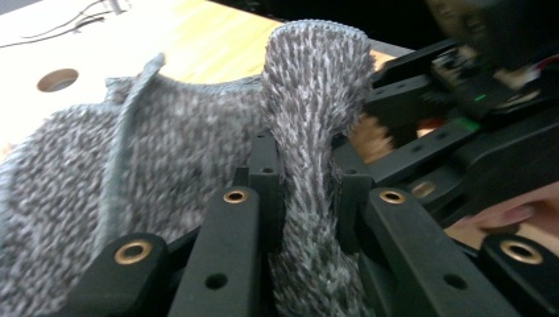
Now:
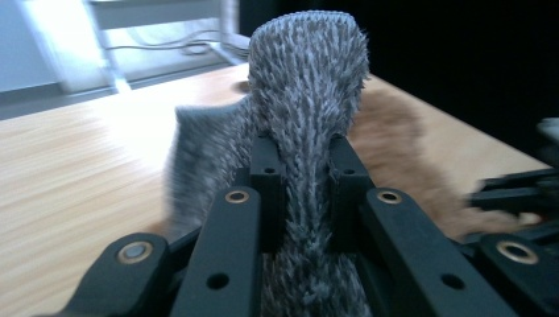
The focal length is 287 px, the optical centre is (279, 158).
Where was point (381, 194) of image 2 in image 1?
on the gripper
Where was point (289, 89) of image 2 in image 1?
moved
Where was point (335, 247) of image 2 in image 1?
moved
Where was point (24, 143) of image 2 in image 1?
out of view
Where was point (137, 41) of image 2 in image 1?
[12, 36]
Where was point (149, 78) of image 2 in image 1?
hidden
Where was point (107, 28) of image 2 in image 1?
out of view
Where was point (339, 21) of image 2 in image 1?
moved
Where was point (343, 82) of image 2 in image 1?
moved
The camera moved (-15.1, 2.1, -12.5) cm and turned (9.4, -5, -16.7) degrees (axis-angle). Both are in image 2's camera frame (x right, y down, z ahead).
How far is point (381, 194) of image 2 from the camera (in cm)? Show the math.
Match in image 1: it moves with the camera, so can't triangulate
Depth ≈ 7.7 cm
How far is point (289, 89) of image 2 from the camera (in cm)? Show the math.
Match in image 1: it moved, so can't triangulate
Depth ≈ 10.2 cm
